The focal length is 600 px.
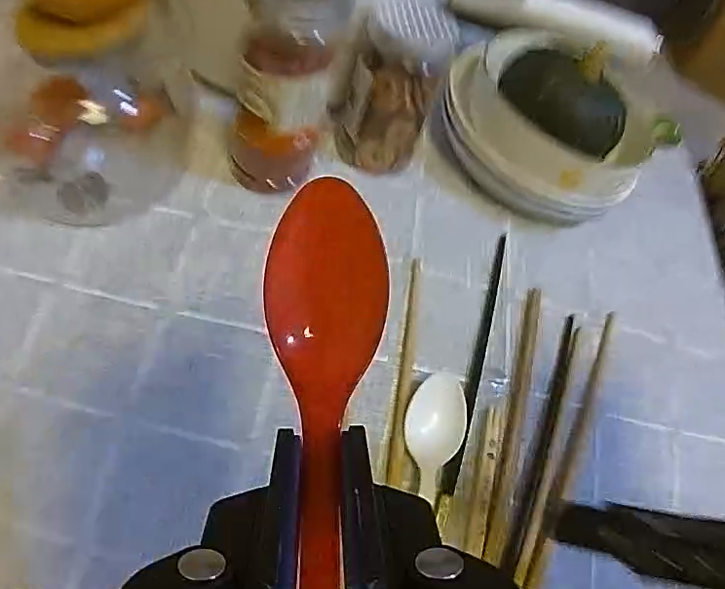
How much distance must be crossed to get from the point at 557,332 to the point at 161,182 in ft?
0.944

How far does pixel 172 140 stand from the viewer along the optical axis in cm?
40.7

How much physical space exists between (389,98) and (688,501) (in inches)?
13.39

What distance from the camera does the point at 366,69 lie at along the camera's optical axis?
0.372 metres

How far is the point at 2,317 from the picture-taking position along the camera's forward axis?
308 millimetres

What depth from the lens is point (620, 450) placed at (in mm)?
359

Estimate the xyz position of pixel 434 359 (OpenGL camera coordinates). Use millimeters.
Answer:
(44, -39, -363)

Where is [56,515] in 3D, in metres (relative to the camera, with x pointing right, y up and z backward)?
(-0.154, -0.112, -0.261)

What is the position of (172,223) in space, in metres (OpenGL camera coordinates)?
(-0.121, 0.046, -0.370)

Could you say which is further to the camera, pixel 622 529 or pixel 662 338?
pixel 662 338

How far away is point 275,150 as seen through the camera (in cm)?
36.4

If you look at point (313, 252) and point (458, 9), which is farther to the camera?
point (458, 9)

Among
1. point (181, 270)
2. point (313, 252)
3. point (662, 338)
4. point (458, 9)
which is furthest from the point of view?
point (458, 9)

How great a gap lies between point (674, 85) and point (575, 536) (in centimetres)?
128.4

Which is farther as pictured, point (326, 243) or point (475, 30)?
point (475, 30)

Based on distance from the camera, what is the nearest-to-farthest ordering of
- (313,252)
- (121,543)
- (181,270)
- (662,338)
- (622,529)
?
1. (313,252)
2. (622,529)
3. (121,543)
4. (181,270)
5. (662,338)

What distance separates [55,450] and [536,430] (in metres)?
0.279

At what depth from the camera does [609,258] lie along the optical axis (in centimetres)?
44.6

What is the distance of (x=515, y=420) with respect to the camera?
1.141 ft

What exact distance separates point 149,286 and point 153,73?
136 millimetres

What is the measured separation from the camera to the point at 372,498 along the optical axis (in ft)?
0.333

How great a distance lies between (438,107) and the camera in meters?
0.485

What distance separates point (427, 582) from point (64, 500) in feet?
0.840
